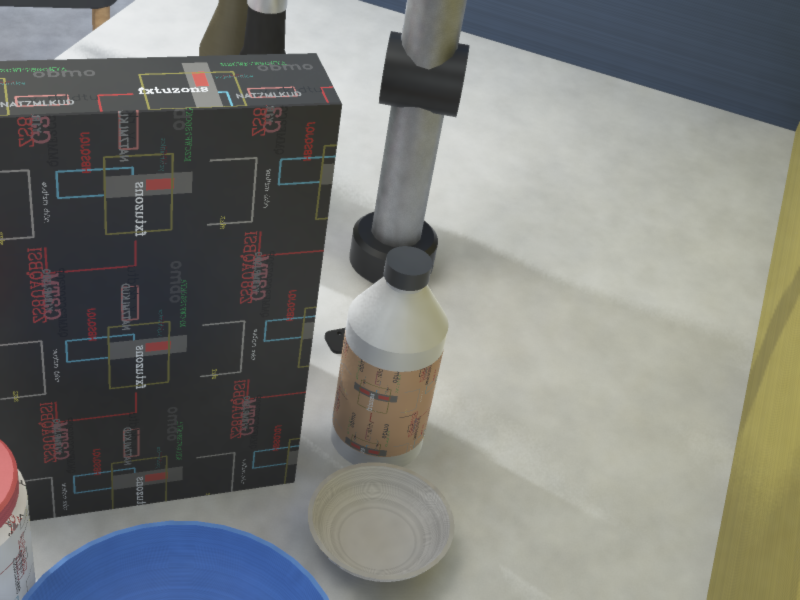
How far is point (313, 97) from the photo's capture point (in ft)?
2.004

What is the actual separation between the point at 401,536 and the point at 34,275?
0.995ft

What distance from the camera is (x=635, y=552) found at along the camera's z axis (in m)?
0.800

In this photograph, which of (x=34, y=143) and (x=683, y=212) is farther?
(x=683, y=212)

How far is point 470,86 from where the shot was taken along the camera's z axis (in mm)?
1267

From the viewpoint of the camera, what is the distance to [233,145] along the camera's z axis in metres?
0.607

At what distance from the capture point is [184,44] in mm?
1248

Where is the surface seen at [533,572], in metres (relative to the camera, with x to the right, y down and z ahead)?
(0.089, 0.182, 0.775)

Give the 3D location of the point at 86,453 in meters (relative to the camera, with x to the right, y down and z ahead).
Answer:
(-0.195, 0.096, 0.723)

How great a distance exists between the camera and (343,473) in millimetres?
785

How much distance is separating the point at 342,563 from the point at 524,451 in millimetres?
191

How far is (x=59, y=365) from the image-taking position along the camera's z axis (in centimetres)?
66.9

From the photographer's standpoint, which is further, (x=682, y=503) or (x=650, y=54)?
(x=650, y=54)

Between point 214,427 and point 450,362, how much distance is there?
24.1 cm

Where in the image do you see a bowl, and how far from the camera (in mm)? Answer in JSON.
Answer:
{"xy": [380, 521], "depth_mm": 784}

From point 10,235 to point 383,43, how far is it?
2.556 feet

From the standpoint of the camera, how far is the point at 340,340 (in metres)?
0.918

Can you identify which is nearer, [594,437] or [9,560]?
[9,560]
